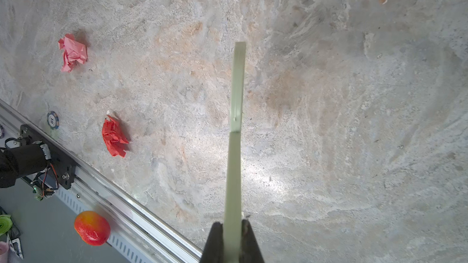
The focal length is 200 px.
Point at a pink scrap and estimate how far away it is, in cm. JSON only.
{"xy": [75, 49], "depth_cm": 37.3}
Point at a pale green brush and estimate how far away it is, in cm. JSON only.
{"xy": [233, 211], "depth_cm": 8.7}
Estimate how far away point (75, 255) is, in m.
0.498
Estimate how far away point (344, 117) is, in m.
0.238
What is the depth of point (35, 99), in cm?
48.0
